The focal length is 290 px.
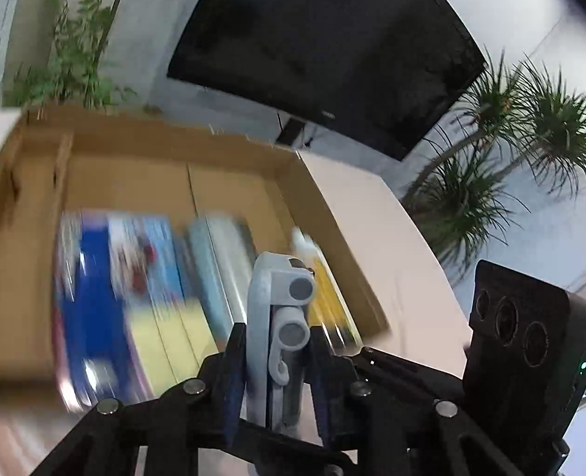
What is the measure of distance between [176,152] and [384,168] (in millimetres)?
1271

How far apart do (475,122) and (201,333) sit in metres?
1.423

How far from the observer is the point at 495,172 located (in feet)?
3.857

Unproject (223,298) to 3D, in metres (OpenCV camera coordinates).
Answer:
(-0.060, 0.052, 0.242)

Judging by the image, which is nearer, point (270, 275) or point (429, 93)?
point (270, 275)

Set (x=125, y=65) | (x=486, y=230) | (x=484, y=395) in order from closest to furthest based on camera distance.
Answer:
(x=484, y=395) → (x=125, y=65) → (x=486, y=230)

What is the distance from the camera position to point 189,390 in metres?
0.071

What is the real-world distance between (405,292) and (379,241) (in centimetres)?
13.5

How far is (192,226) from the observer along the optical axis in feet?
0.909

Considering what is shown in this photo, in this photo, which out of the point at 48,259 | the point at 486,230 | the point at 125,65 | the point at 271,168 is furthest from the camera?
the point at 486,230

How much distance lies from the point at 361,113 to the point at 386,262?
0.618 metres

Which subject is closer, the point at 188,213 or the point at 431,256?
the point at 188,213

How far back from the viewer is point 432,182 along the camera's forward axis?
4.405 ft

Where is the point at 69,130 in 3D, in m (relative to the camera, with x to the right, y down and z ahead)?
(-0.305, -0.156, 0.289)

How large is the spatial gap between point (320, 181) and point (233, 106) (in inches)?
23.98

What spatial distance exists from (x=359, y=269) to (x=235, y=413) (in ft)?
1.073

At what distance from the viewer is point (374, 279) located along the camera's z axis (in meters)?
0.528

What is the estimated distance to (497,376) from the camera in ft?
0.291

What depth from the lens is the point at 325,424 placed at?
67 mm

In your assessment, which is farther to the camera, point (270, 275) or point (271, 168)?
point (271, 168)

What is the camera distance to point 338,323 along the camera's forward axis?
0.275 m

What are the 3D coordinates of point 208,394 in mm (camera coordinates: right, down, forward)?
(-24, 45, 72)

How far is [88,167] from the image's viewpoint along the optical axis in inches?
12.64
